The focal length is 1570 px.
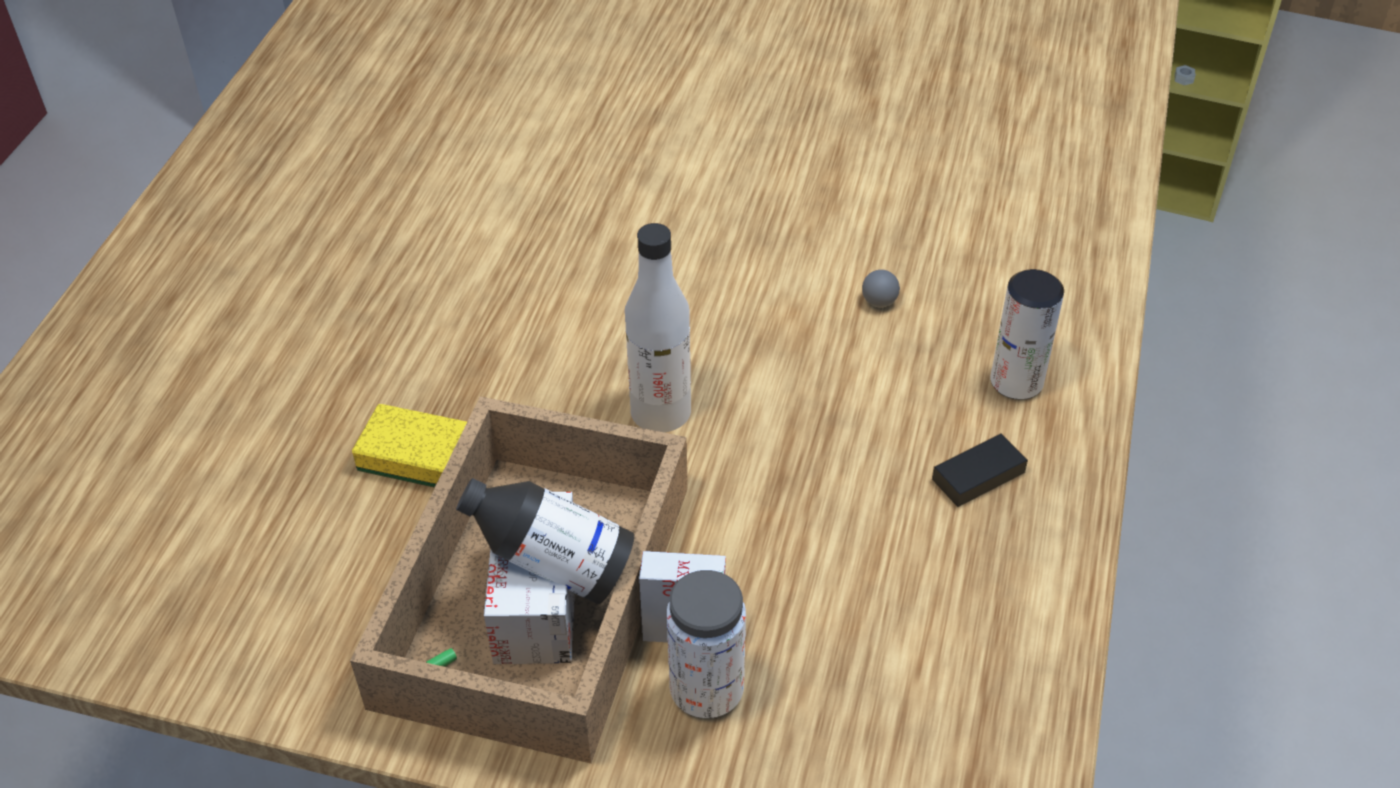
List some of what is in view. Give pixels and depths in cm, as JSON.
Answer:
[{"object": "sponge", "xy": [406, 444], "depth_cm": 148.3}, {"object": "jar", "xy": [706, 643], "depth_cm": 122.9}]

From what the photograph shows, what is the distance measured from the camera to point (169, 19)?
11.173 ft

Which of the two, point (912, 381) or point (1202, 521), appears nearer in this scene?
point (912, 381)

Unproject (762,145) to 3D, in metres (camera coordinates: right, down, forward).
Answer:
(0.073, -0.290, 1.833)

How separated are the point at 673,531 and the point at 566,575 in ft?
0.563

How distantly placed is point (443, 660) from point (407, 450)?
230mm

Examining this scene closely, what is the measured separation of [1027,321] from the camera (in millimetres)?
1474

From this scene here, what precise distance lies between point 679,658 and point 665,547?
0.185 meters

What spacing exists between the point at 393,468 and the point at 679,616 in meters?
0.389

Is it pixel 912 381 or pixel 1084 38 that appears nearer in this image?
pixel 912 381

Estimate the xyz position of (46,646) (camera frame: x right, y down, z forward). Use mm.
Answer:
(-570, 220, 1368)

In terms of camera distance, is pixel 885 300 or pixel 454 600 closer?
pixel 454 600

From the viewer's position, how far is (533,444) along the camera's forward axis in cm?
147.2

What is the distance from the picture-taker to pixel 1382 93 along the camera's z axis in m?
3.194

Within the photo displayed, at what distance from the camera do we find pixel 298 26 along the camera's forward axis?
6.575 ft

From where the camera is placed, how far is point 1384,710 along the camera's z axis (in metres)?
2.219

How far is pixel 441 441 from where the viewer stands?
148.6cm

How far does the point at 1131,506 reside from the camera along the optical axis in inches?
97.32
